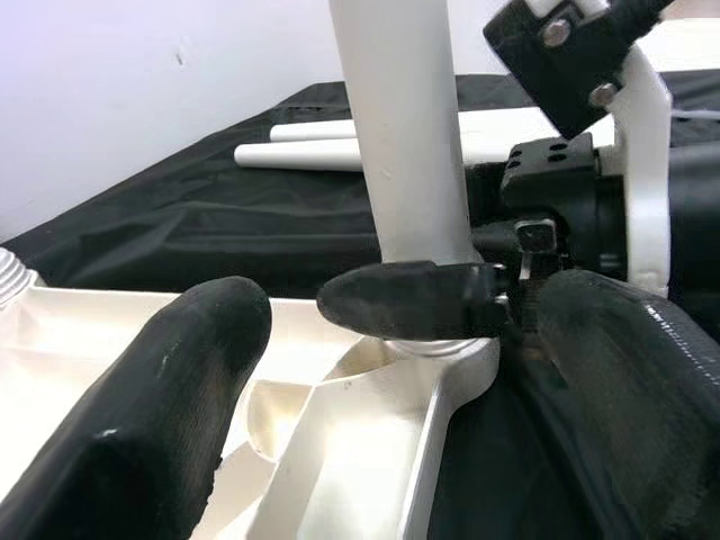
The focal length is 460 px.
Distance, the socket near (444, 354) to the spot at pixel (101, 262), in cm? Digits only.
30.1
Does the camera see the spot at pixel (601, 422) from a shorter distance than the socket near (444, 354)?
Yes
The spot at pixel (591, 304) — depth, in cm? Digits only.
7.9
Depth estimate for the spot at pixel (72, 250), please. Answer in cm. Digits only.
38.3
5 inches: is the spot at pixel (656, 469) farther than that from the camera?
No
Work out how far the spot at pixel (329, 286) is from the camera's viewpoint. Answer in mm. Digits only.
193
